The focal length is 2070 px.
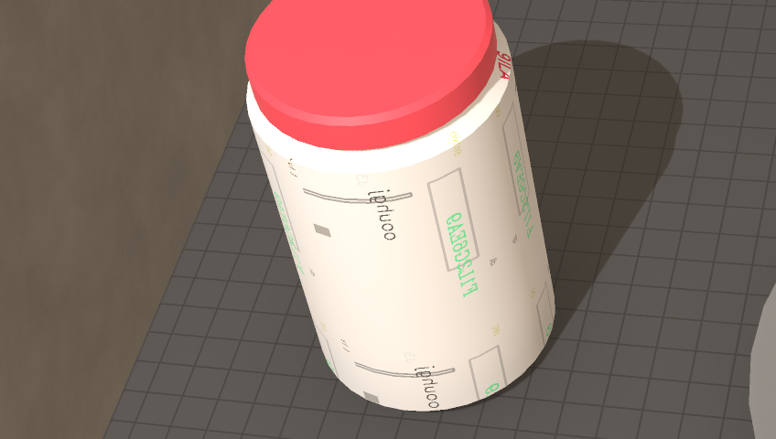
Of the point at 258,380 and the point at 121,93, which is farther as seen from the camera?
the point at 121,93

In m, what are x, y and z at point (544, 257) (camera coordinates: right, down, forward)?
(0.057, 0.014, 0.748)

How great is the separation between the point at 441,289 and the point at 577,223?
0.396ft

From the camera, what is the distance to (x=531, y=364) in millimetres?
756

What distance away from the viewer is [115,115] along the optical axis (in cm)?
99.6

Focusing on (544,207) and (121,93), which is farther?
(121,93)

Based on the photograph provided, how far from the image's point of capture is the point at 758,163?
0.813 m

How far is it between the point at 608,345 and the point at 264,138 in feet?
0.543

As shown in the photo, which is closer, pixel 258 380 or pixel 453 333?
pixel 453 333

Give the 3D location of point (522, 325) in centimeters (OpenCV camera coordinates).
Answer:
(4.8, 3.8, 73.9)

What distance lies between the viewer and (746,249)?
784 millimetres

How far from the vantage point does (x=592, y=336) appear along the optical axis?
30.24 inches

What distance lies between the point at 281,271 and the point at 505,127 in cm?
16.7

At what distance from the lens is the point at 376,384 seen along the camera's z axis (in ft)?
2.449

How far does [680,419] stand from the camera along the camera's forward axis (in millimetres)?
735

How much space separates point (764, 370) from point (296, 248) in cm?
16.8

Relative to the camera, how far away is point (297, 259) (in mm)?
726
